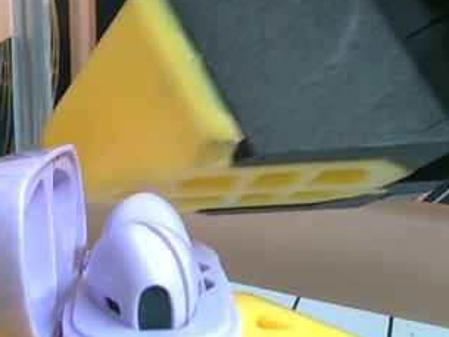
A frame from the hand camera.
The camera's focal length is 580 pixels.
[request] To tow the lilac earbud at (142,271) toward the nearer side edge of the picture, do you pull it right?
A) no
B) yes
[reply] A) no
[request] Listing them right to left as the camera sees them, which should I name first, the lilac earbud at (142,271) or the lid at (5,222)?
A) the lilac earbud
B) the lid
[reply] A) the lilac earbud
